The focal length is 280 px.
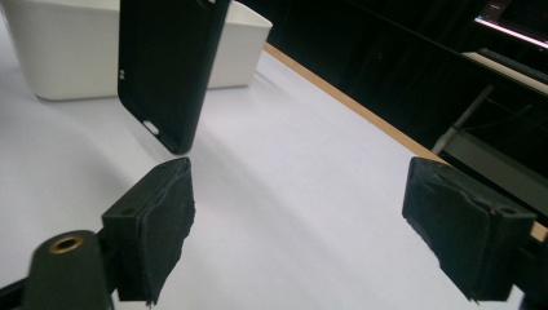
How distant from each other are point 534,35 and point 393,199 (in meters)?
1.46

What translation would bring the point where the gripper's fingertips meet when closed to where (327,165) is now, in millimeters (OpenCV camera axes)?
(56, 7, 225)

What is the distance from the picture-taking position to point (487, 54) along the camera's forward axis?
120.3 centimetres

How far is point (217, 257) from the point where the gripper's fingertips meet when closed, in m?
0.12

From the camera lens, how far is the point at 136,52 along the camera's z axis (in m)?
0.19

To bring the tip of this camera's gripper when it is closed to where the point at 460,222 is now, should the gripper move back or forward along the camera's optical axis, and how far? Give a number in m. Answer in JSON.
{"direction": "back", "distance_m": 0.041}

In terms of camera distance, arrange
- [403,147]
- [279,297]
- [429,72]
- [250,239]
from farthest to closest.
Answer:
[429,72] → [403,147] → [250,239] → [279,297]

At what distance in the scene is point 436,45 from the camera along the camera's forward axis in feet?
3.26

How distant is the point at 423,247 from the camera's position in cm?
28.1

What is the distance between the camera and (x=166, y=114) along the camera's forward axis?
19.4 centimetres

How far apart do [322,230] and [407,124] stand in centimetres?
200.6

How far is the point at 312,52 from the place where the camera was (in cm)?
156.9

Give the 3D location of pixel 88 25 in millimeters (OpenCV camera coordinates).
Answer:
(-161, -113, 242)

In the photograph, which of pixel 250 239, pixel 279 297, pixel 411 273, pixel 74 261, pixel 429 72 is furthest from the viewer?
pixel 429 72

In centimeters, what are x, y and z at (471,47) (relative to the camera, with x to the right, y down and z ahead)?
(117.5, -64.1, 165.7)

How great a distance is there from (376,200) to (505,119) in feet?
5.61

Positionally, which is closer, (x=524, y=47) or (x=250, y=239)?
(x=250, y=239)

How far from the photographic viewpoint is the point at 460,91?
5.607ft

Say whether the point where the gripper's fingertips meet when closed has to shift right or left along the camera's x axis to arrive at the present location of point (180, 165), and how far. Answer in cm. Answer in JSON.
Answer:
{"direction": "left", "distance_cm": 3.8}

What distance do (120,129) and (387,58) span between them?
1.69 metres

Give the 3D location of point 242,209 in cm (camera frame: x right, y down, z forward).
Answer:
(-2.7, 4.8, 24.4)

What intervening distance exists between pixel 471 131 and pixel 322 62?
95.1 cm

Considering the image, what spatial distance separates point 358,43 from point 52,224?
1545 millimetres

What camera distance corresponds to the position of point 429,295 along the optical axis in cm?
23.7

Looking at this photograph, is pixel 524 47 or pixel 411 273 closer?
pixel 411 273

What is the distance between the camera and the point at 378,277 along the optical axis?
9.25 inches

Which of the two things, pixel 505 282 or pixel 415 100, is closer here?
pixel 505 282
